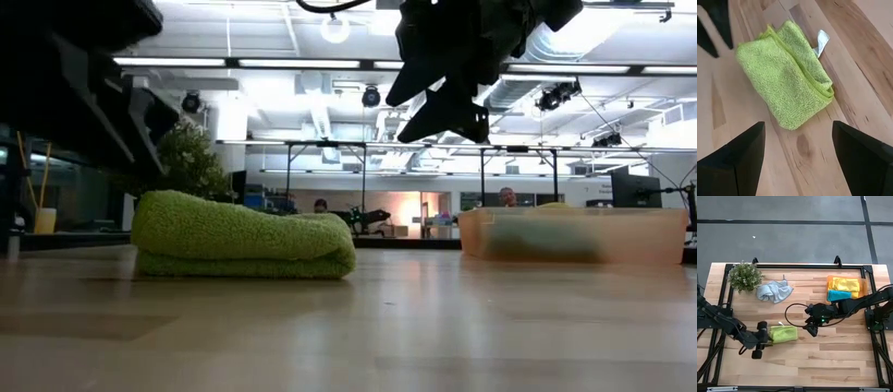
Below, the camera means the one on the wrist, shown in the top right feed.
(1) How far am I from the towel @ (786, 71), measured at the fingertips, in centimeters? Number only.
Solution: 12.7
